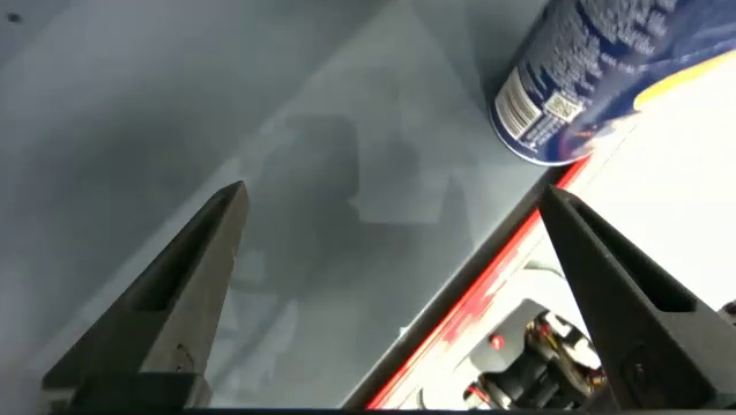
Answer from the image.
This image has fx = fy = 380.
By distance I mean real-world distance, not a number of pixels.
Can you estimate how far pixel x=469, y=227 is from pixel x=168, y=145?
17.9 cm
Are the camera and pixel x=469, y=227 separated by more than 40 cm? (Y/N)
N
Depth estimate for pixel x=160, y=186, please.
21.7 cm
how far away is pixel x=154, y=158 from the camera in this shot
22.0 cm
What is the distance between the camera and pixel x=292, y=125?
22.0 cm
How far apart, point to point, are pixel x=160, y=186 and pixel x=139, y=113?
4.9 cm
